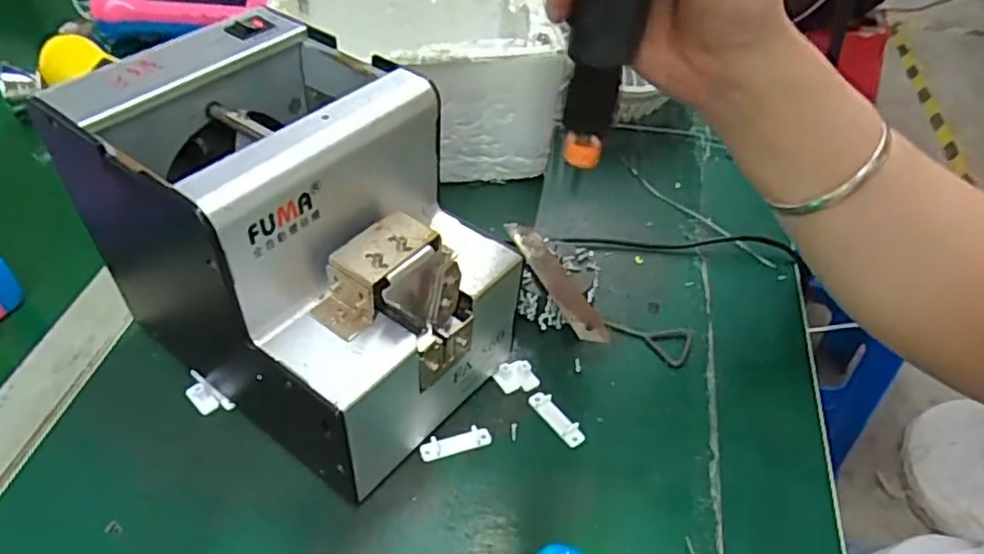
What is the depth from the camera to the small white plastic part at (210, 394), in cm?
34.7
